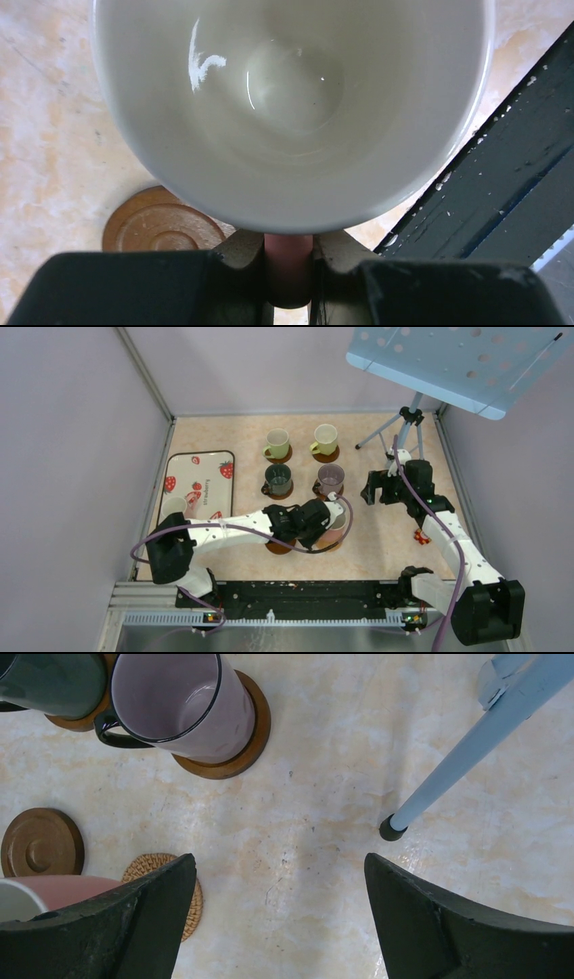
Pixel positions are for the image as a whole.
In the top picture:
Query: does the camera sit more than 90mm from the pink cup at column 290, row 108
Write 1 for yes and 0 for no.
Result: 1
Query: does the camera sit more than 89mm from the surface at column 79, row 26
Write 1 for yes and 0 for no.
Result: 1
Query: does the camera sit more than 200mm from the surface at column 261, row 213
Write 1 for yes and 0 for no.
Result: 0
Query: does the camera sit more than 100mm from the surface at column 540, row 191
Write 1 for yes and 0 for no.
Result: 1
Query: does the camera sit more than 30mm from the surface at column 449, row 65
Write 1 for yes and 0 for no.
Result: 1
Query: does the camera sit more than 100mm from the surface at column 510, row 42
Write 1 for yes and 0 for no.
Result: 1
